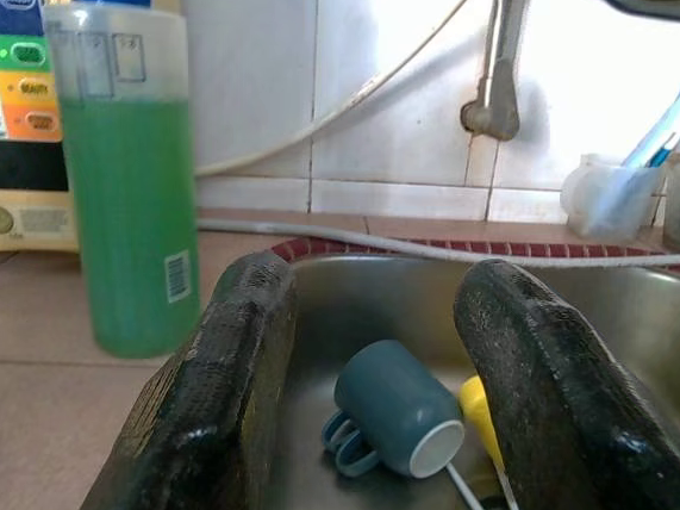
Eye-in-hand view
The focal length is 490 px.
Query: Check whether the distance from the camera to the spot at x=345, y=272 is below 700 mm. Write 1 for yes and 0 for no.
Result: 1
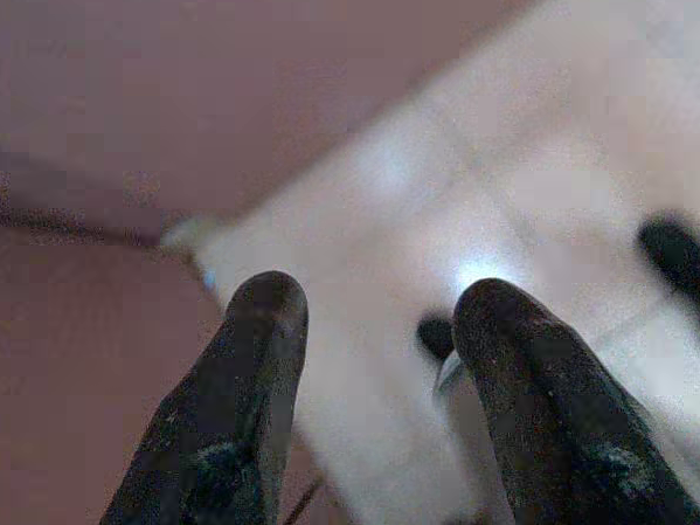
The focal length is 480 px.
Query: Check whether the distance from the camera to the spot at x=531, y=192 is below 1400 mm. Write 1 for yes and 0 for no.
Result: 1
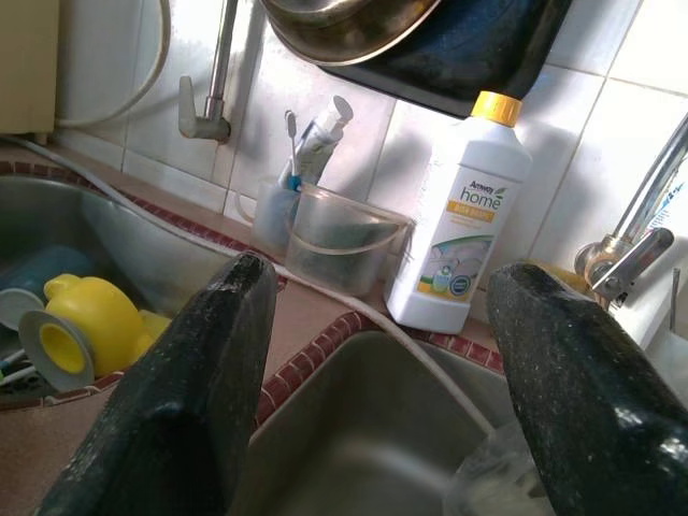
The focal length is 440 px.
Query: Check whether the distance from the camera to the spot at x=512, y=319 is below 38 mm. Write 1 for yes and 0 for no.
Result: 0
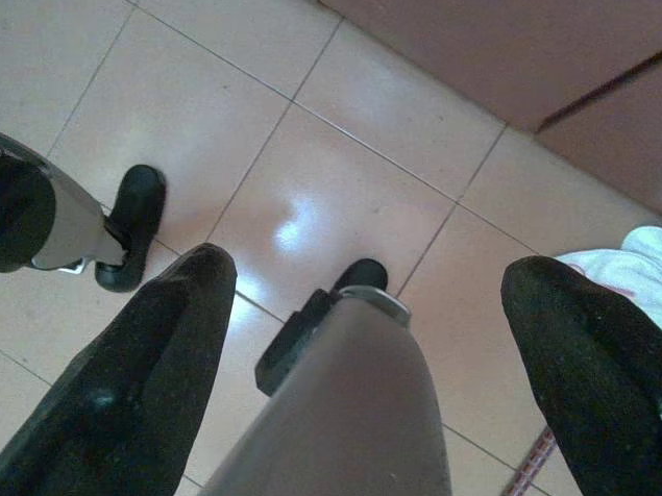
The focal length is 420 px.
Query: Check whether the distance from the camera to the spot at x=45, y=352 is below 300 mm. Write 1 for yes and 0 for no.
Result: 0
